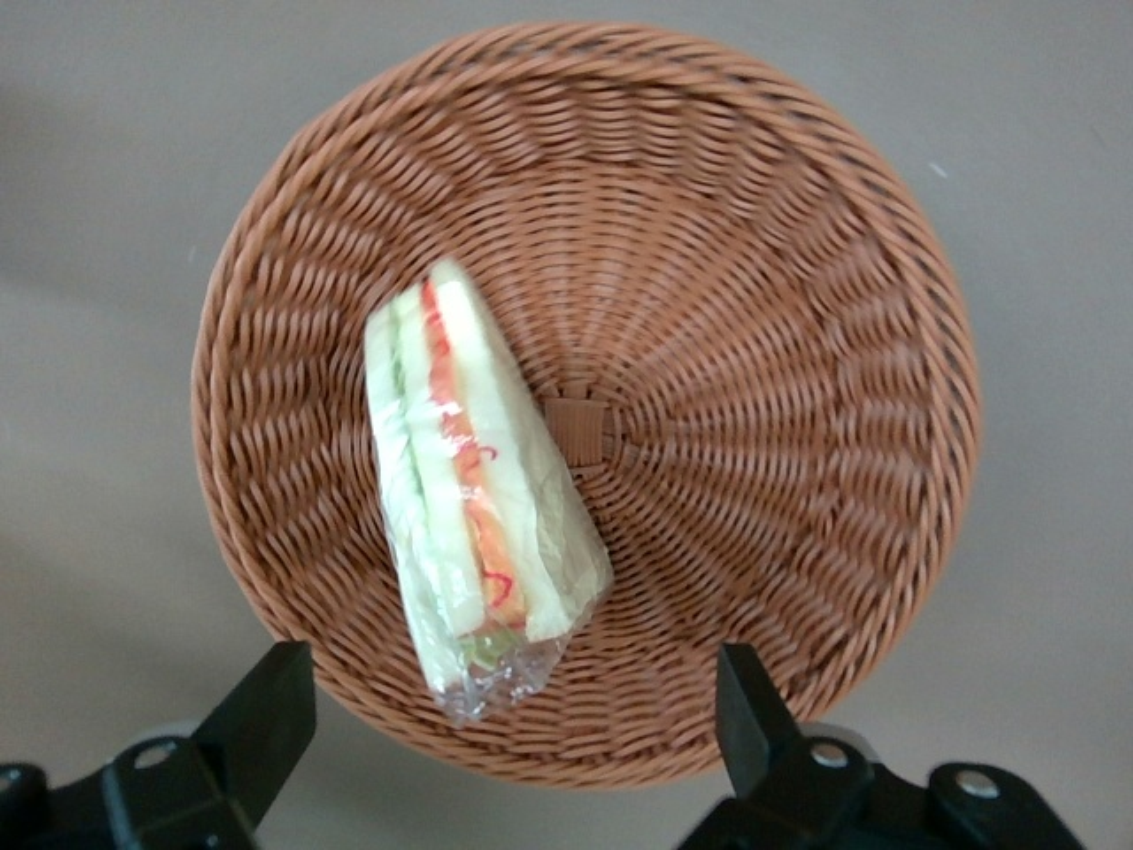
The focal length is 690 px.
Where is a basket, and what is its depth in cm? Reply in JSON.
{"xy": [721, 293], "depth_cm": 27.8}
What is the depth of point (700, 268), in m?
0.278
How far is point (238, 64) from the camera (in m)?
0.282
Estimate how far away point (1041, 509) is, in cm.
30.5
